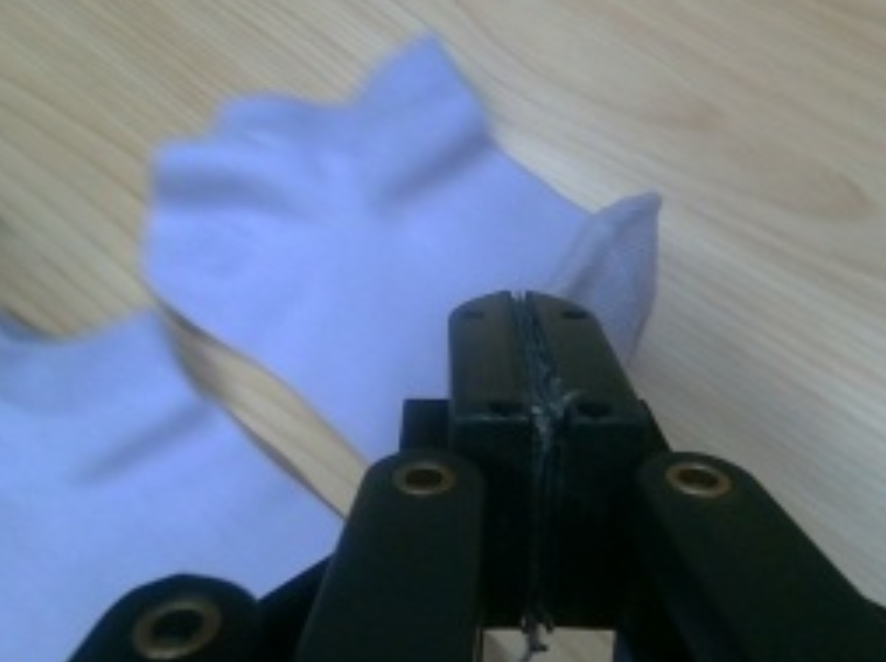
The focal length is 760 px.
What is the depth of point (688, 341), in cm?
18.0
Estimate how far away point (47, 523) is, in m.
0.18
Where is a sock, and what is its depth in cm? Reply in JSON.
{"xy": [351, 211], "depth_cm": 20.0}
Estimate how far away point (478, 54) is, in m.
0.21
